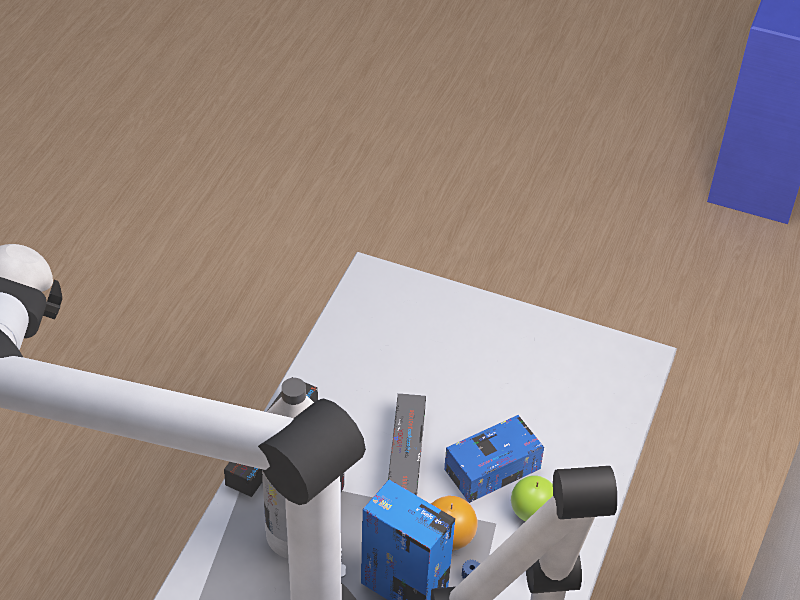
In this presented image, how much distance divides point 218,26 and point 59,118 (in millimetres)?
513

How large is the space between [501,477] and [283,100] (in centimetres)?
176.9

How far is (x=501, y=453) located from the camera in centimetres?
206.7

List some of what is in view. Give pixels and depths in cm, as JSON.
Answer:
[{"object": "box", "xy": [407, 441], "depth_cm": 209.5}]

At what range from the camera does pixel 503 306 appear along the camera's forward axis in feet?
7.644

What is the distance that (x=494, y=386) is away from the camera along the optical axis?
2218mm

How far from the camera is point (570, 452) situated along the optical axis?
213.9cm

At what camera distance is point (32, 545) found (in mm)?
2734

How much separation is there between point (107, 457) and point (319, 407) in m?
1.404

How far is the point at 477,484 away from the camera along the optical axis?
204.9cm

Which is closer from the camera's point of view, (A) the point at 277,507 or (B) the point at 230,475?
(A) the point at 277,507

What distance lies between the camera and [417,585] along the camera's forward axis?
74.40 inches

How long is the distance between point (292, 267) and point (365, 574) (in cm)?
136.9

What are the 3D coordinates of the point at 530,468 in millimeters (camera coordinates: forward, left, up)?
(2099, -184, -238)

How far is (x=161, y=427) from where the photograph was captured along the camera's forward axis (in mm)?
1585

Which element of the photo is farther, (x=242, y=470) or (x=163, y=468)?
(x=163, y=468)

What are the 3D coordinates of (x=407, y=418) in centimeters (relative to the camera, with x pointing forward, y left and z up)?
(212.3, -1.1, -16.9)

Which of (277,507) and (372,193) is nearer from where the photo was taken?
(277,507)
